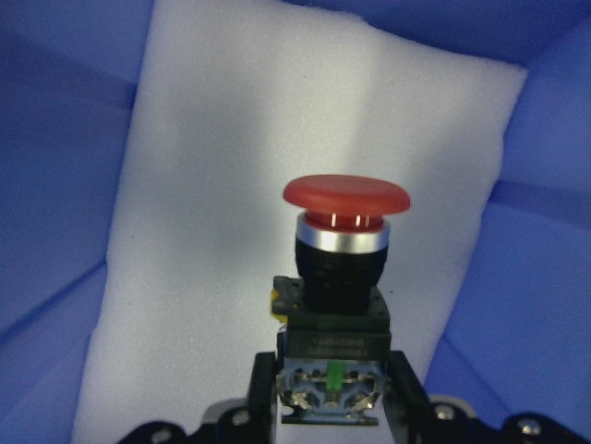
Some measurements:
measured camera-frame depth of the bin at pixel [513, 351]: 0.171 metres
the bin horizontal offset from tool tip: Right by 0.075 metres
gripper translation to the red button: Right by 0.001 metres, up by 0.066 metres and back by 0.025 metres
